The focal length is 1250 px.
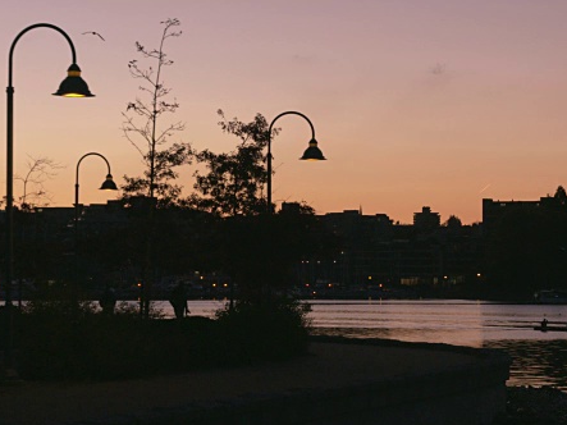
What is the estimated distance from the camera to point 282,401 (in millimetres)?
21223

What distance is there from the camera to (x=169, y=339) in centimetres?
3037

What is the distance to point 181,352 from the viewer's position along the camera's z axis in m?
29.9

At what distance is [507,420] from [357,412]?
27.5ft

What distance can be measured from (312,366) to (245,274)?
55.1 feet

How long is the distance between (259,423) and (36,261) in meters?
46.6

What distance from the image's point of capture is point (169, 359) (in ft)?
97.0

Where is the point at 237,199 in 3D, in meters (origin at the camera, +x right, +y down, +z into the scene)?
(-1.86, -0.54, 50.74)

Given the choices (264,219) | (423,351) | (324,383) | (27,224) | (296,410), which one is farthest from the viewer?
(27,224)

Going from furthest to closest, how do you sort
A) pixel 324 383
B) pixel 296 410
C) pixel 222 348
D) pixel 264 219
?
pixel 264 219
pixel 222 348
pixel 324 383
pixel 296 410

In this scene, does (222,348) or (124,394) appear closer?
(124,394)

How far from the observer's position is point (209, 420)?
19391 mm

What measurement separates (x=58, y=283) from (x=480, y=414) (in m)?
11.0

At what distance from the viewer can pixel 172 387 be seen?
83.1 feet

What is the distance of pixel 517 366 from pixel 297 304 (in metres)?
28.2

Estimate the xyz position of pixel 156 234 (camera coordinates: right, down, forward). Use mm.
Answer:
(-4343, 769, 43232)

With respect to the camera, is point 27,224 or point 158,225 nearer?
point 158,225

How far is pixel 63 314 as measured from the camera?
94.6 feet

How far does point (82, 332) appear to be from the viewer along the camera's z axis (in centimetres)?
2772

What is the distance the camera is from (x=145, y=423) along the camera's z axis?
714 inches

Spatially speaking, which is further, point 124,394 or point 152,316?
point 152,316

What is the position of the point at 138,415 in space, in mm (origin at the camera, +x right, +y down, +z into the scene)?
(-2106, 2957, 18366)

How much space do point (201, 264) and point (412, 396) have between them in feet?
70.2
